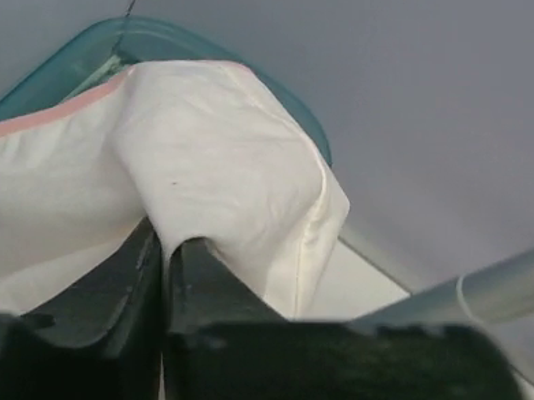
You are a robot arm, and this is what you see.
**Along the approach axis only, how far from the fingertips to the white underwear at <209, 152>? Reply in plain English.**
Depth-wise, along the approach, the white underwear at <209, 152> lies in front of the fingers by 1.3 centimetres.

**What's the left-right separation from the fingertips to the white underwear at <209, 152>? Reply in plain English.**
Centering the tool tip on the white underwear at <209, 152> calls for a sideways translation of 0.9 centimetres to the right.

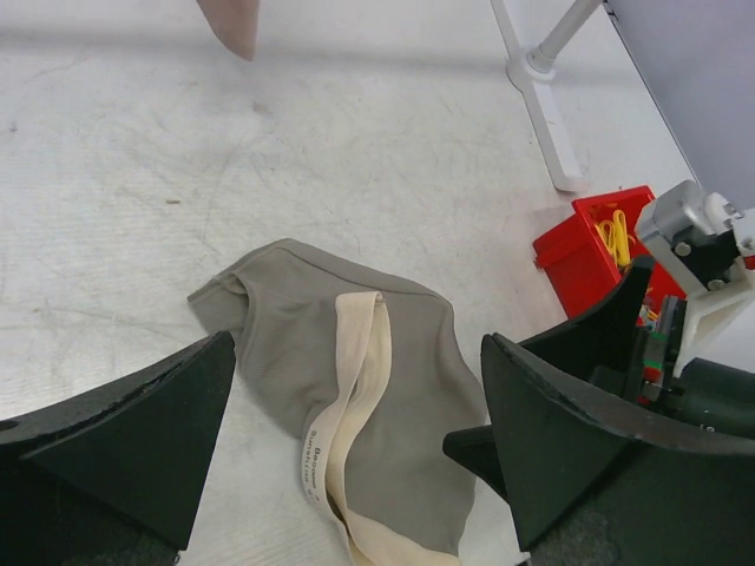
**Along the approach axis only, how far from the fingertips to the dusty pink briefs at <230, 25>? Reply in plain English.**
Depth-wise, along the approach, the dusty pink briefs at <230, 25> lies in front of the fingers by 23.5 centimetres.

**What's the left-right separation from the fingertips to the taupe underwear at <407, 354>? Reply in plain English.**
Centering the tool tip on the taupe underwear at <407, 354> calls for a sideways translation of 3.0 centimetres to the right.

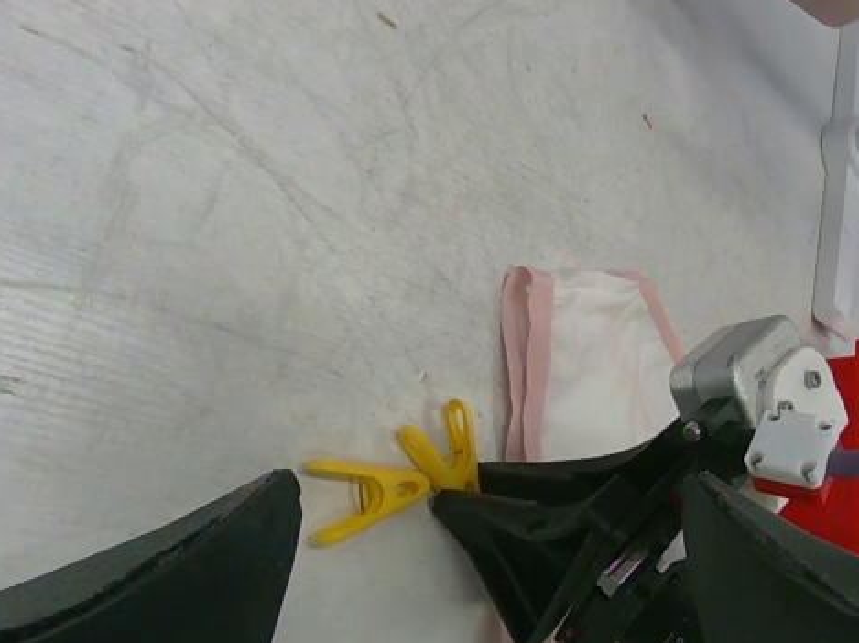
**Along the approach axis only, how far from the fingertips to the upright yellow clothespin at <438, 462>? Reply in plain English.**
Depth-wise, along the approach, the upright yellow clothespin at <438, 462> lies in front of the fingers by 10.6 centimetres.

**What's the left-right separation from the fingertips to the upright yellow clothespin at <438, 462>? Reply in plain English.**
Centering the tool tip on the upright yellow clothespin at <438, 462> calls for a sideways translation of 3.3 centimetres to the left.

